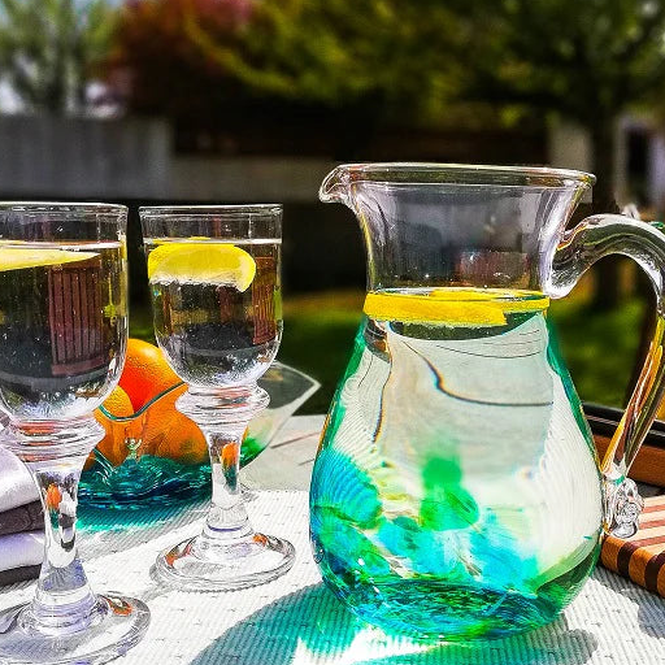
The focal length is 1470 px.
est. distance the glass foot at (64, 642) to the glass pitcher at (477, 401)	20 centimeters
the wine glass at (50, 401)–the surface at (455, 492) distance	17 centimeters
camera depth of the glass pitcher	59 centimeters
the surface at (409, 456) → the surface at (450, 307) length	6 centimeters
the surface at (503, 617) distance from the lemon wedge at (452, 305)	13 centimeters
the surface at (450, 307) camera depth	60 centimeters
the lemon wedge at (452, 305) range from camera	60 centimeters
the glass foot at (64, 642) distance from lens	61 centimeters
